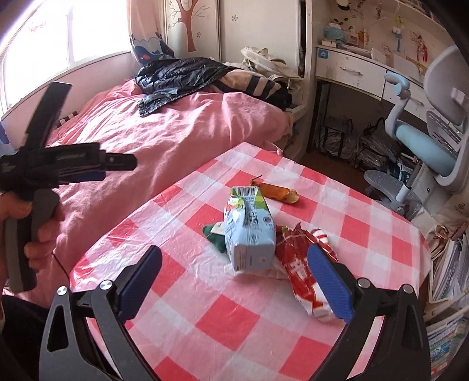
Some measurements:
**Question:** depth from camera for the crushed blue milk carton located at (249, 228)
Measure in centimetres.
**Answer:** The estimated depth of the crushed blue milk carton located at (249, 228) from the camera is 18.7 cm.

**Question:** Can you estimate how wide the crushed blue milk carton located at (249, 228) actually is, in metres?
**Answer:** The physical width of the crushed blue milk carton located at (249, 228) comes out to 0.061 m.

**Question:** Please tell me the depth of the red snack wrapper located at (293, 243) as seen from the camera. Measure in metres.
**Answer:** The range from the camera to the red snack wrapper located at (293, 243) is 0.204 m.

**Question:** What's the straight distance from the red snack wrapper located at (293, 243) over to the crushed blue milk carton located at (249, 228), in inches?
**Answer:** The crushed blue milk carton located at (249, 228) lies at a distance from the red snack wrapper located at (293, 243) of about 2.4 in.

